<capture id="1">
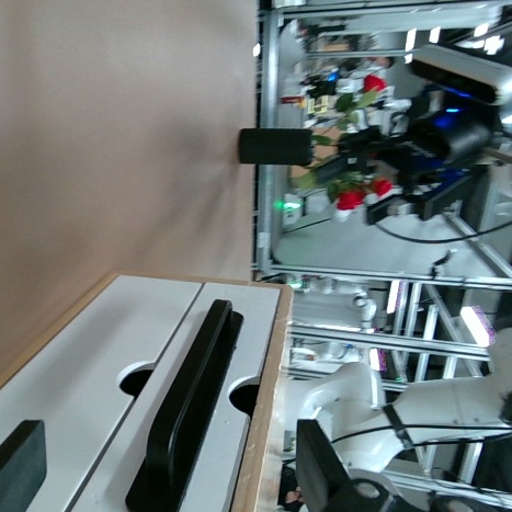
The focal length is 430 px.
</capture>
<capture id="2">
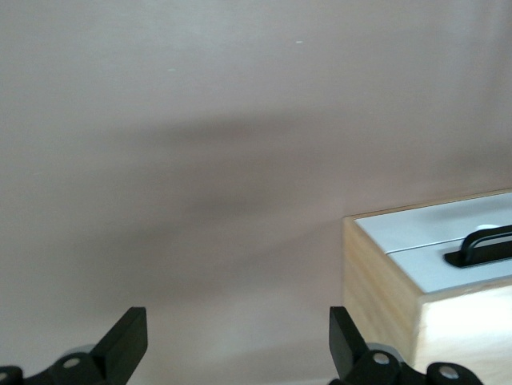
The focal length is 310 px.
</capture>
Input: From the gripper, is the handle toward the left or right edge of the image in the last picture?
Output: Right
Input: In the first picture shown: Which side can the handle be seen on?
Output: Left
